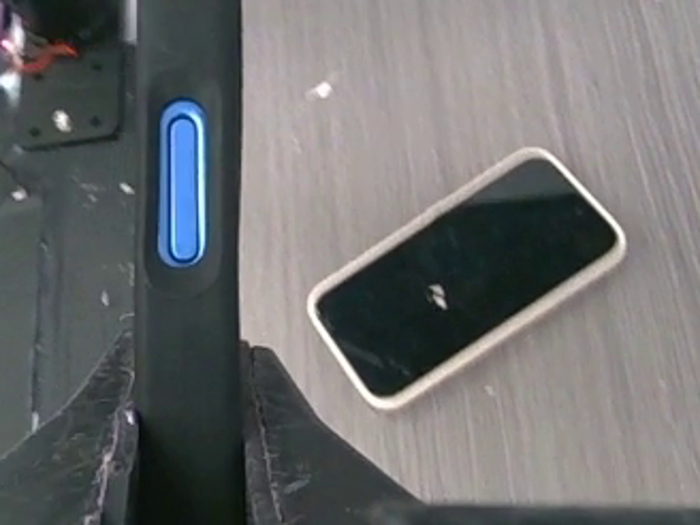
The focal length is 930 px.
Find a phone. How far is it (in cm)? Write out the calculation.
Position in the image: (515, 242)
Edges: (338, 359), (588, 195)
Size in the image = √((588 - 338)² + (359 - 195)²) = 299 px
Real size ≈ 15.1 cm
Distance = focal length · real size / size in the image = 930 · 15.1 / 299 = 47.0 cm
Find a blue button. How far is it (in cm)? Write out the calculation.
Position in the image: (182, 118)
Edges: (182, 101), (182, 267)
Size in the image = 267 - 101 = 166 px
Real size ≈ 2.0 cm
Distance = focal length · real size / size in the image = 930 · 2.0 / 166 = 11.2 cm
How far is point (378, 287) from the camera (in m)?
0.477
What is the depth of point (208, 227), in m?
0.105
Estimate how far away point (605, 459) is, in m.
0.425
